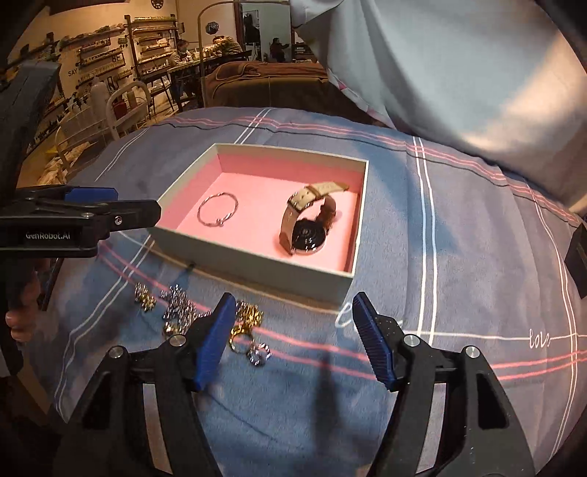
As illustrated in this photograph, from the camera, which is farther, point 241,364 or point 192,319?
point 192,319

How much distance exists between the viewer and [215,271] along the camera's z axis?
0.668 feet

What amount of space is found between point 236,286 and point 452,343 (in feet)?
0.68

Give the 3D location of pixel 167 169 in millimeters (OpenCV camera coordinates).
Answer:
(-209, -113, 323)

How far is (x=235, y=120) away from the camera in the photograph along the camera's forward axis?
0.40 meters

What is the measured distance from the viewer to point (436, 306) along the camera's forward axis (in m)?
0.18

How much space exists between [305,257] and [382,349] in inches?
5.57

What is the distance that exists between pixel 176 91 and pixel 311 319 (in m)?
3.82

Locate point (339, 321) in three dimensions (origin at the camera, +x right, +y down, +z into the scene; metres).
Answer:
(0.037, 0.068, 0.171)

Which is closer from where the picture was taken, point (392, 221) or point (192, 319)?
point (192, 319)

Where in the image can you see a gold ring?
(240, 341)

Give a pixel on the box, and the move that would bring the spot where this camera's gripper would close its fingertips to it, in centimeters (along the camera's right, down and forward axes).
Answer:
(257, 268), offset (-2.9, -1.3, 4.2)

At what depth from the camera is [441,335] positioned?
158 mm

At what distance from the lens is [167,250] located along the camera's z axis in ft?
0.69

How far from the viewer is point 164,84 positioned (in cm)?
250.2

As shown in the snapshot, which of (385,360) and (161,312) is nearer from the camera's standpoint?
(385,360)

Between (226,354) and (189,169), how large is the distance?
201 millimetres

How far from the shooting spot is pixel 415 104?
0.35 meters

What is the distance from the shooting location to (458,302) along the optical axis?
175 mm
